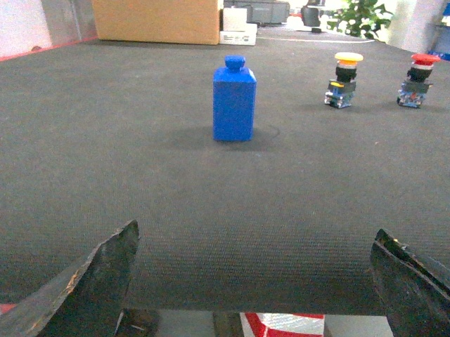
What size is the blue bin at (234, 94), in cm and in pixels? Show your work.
Actual size ≈ 9.4 cm
Edges: (234, 55), (234, 140)
Size in pixels = 140 - 55 = 85 px
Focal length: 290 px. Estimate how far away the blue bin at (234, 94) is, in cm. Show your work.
Distance from the camera = focal length · actual size / size in pixels = 290 · 9.4 / 85 = 32.1 cm
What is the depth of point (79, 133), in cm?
34.9
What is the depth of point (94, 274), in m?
0.075
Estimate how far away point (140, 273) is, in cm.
19.7
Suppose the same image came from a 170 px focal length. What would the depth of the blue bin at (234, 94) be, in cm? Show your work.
Distance from the camera = focal length · actual size / size in pixels = 170 · 9.4 / 85 = 18.8 cm
